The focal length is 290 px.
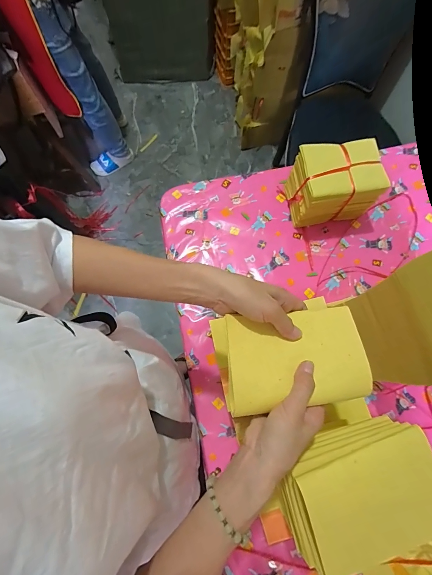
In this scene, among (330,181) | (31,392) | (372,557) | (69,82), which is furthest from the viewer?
(69,82)

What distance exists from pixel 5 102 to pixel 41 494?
1340 mm

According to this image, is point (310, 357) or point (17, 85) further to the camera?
point (17, 85)

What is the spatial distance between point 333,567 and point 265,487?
0.137 metres

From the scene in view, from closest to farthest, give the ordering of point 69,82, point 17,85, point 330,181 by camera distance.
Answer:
point 330,181
point 17,85
point 69,82

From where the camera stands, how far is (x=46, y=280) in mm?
304

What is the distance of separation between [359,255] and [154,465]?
603 mm

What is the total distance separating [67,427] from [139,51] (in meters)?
1.932

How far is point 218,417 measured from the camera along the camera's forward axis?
1.909ft

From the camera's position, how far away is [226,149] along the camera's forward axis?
1523 mm

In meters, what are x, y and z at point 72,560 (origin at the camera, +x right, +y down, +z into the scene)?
(-0.087, 0.165, 0.174)

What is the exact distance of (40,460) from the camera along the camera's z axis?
184 millimetres

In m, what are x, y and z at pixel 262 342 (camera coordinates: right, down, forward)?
(0.053, 0.063, 0.328)

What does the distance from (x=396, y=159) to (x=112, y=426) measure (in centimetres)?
85.8

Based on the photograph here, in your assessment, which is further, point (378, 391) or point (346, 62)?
point (346, 62)

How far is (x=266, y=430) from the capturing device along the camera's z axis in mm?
289

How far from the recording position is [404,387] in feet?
1.968

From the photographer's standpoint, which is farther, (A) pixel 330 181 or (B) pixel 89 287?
(A) pixel 330 181

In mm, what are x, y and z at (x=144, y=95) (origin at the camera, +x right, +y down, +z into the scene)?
(-411, -1101, 1647)

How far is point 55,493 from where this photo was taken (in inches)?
7.27

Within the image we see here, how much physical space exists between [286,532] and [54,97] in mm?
1567

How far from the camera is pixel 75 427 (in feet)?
0.709

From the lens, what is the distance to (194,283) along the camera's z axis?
0.314 metres
